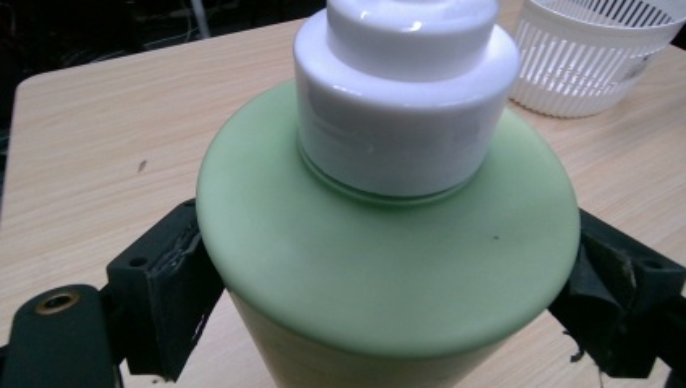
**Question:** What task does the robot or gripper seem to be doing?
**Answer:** Gripping a green bottle

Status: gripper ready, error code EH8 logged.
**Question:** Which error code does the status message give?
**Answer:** The status message gives error code EH8.

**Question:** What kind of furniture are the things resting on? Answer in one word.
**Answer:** Table

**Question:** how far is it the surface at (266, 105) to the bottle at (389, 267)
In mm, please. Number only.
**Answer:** 48

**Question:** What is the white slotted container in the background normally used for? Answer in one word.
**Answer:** Storage

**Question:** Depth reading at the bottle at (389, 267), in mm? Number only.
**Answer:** 57

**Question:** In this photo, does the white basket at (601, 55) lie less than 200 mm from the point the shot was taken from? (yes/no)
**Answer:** No

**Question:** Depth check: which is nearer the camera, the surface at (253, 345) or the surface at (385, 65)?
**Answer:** surface at (385, 65)

